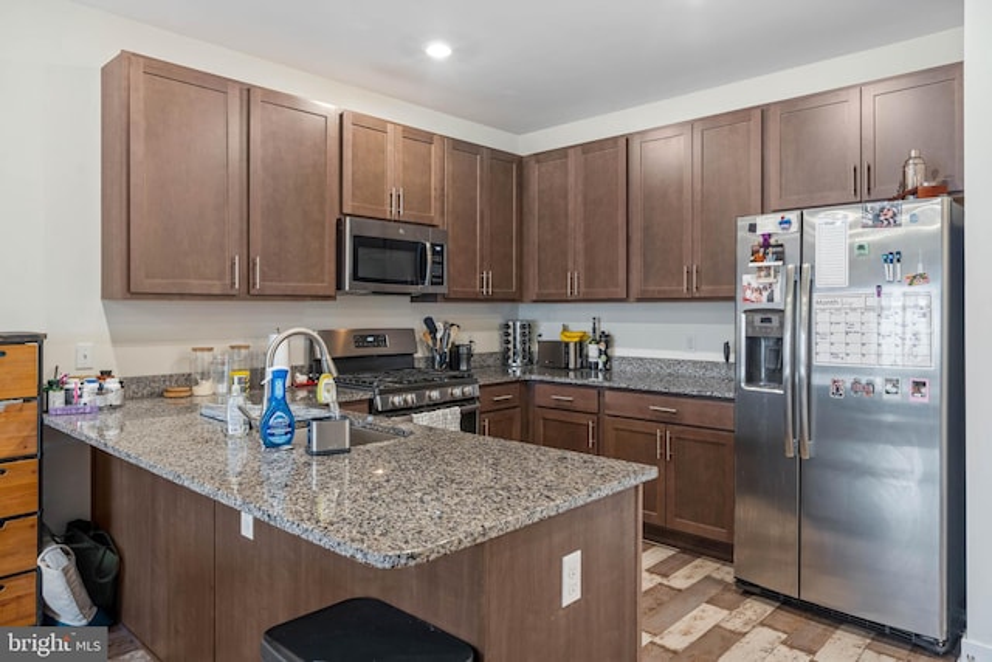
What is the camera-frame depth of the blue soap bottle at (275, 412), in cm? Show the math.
Edge pixels: (277, 367), (277, 448)
Physical span across the view ≈ 23.5 cm
Span in the image = 448 - 367 = 81 px
Focal length ≈ 650 px
Depth = focal length · physical span / span in the image = 650 · 23.5 / 81 = 188.6 cm
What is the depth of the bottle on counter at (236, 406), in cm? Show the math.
Edge pixels: (236, 376), (236, 436)
Physical span across the view ≈ 19.0 cm
Span in the image = 436 - 376 = 60 px
Depth = focal length · physical span / span in the image = 650 · 19.0 / 60 = 205.8 cm
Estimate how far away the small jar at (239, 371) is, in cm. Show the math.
Edge pixels: (241, 343), (241, 392)
Physical span across the view ≈ 24.7 cm
Span in the image = 392 - 343 = 49 px
Depth = focal length · physical span / span in the image = 650 · 24.7 / 49 = 327.7 cm
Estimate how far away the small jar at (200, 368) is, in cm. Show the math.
Edge pixels: (202, 346), (202, 396)
Physical span across the view ≈ 24.3 cm
Span in the image = 396 - 346 = 50 px
Depth = focal length · physical span / span in the image = 650 · 24.3 / 50 = 315.9 cm
